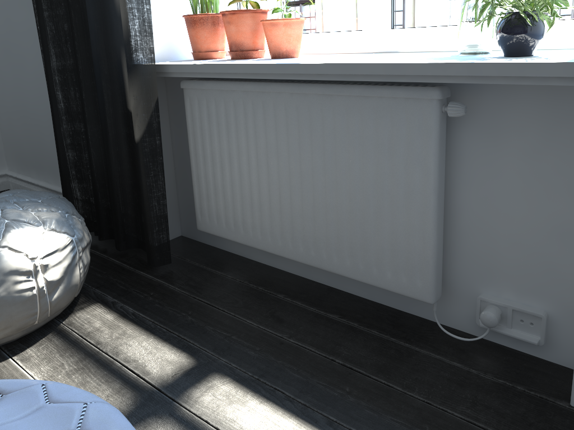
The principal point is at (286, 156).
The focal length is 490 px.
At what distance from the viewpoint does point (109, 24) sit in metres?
1.80

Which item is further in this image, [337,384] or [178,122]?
[178,122]

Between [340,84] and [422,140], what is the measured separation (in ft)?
0.93

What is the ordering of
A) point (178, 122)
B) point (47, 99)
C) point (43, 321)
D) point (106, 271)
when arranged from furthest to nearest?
point (47, 99), point (178, 122), point (106, 271), point (43, 321)

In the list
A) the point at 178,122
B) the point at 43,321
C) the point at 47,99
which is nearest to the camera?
the point at 43,321

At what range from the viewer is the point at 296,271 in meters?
1.79

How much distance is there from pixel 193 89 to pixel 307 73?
1.88ft

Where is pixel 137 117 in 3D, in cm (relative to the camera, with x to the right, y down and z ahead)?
(-53, -14, 174)

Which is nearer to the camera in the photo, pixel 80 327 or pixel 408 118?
pixel 408 118

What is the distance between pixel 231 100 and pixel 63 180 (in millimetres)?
970

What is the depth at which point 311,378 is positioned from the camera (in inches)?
49.2

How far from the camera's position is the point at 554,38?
142 centimetres

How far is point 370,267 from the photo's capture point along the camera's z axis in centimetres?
146

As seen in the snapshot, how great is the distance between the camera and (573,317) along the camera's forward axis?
121 centimetres

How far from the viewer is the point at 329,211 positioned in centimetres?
151

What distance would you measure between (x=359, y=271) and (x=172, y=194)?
989 millimetres

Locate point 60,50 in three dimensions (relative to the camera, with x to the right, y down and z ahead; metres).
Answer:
(-0.93, -0.44, 2.03)

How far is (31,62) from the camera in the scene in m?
2.55

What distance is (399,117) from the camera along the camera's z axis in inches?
50.8

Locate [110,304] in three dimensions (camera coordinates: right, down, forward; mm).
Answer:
(-593, 497, 1654)

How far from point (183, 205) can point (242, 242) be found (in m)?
0.46

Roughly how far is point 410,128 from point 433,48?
1.69ft

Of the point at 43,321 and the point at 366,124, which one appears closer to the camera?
the point at 366,124
